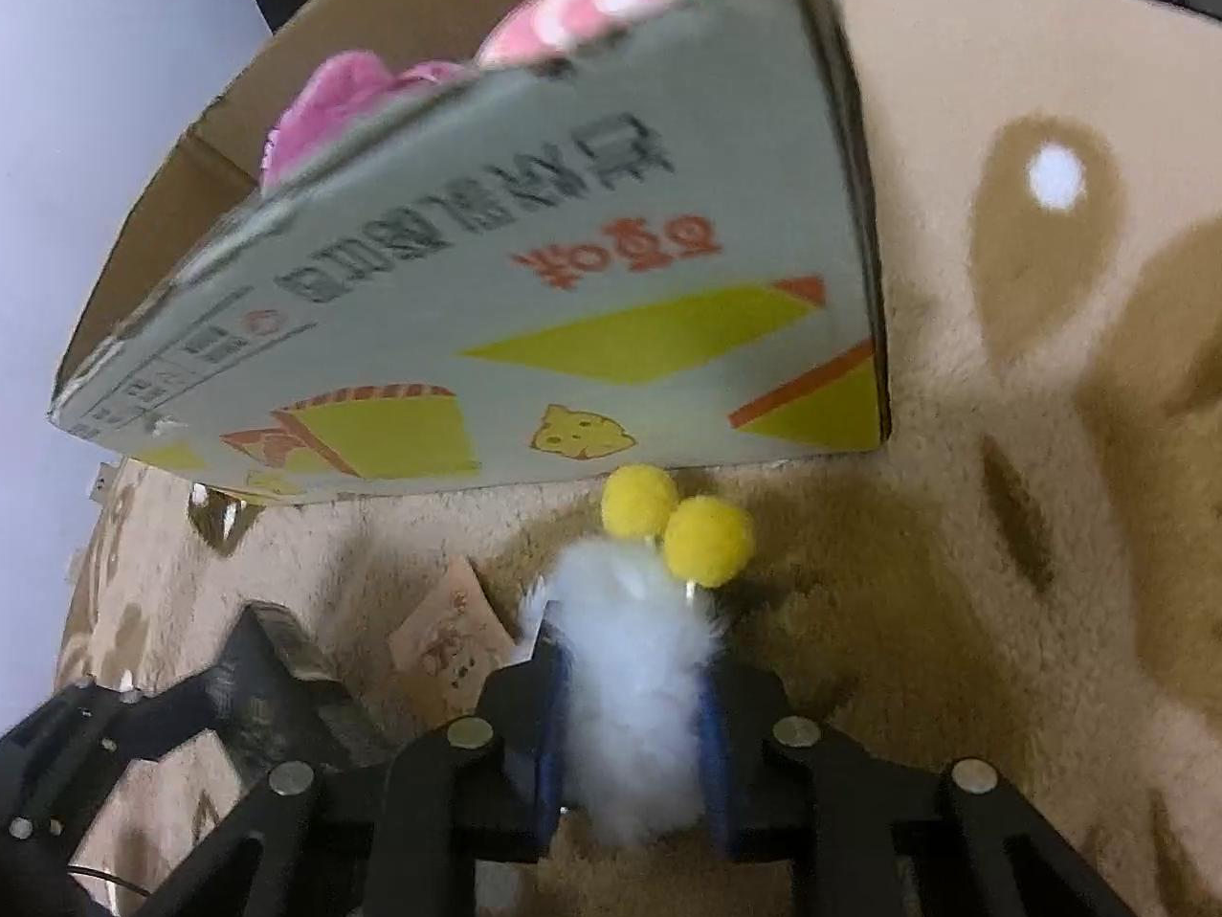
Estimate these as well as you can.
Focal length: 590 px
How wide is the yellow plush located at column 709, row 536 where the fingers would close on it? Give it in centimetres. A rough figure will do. 2 cm
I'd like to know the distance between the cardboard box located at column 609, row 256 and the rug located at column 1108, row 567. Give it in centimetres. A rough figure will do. I'd say 11 cm.
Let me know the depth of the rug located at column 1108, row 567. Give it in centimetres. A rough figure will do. It's roughly 9 cm from the lens.
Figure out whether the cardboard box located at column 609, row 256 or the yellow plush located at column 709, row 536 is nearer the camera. Going with the cardboard box.
